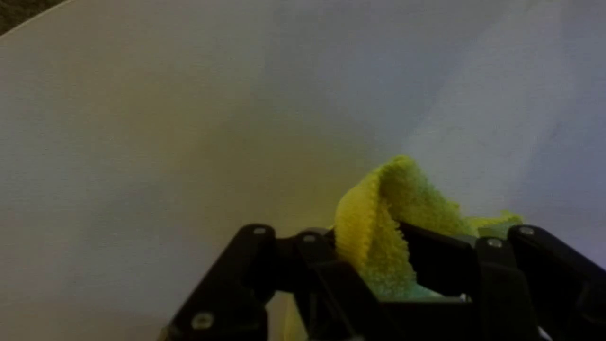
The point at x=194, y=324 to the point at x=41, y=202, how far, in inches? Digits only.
13.5
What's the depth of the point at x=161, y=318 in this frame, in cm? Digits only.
38.1
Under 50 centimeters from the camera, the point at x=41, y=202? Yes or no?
yes
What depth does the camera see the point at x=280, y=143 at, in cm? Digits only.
29.8
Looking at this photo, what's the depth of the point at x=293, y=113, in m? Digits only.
0.288
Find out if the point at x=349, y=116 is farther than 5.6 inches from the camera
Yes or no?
yes
